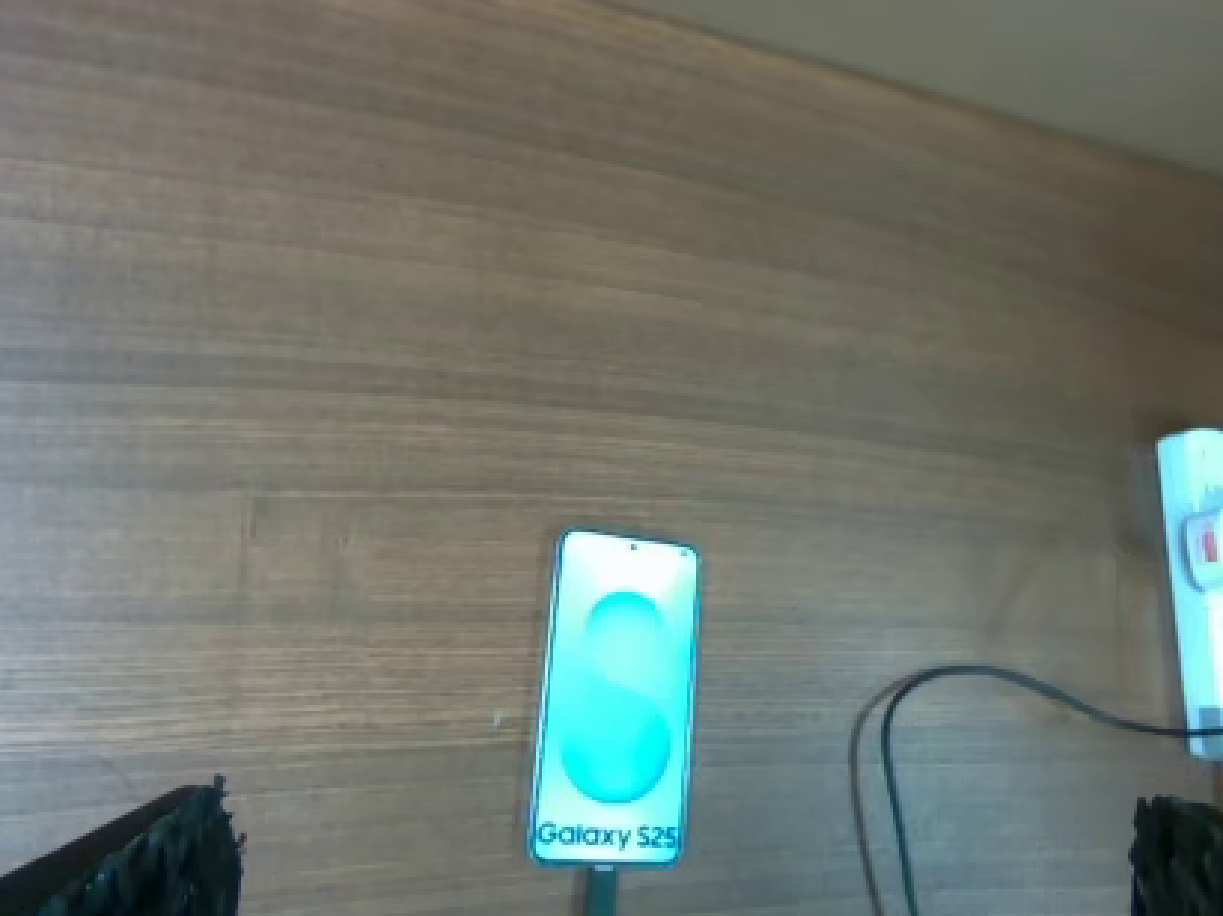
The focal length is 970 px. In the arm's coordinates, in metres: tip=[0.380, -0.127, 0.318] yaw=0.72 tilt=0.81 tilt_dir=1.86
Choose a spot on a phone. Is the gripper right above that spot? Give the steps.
Phone: pixel (626, 596)
Going straight down, the gripper lands at: (366, 778)
Gap right in the picture: about 0.107 m
Gap up in the picture: about 0.082 m
Picture right, in the arm's axes = (cos(yaw), sin(yaw)) = (cos(0.72), sin(0.72)) = (0.752, 0.659)
Picture up, in the arm's axes = (-sin(yaw), cos(yaw)) = (-0.659, 0.752)
Move = gap right * picture right + gap up * picture up = 0.107 * (0.752, 0.659) + 0.082 * (-0.659, 0.752) = (0.026, 0.132) m
Target = tip + move = (0.380, -0.127) + (0.026, 0.132) = (0.406, 0.005) m
Distance to move = sqrt(0.026^2 + 0.132^2) = 0.135 m
Lined up (within 0.02 m)? 0.135 >= 0.02, so no
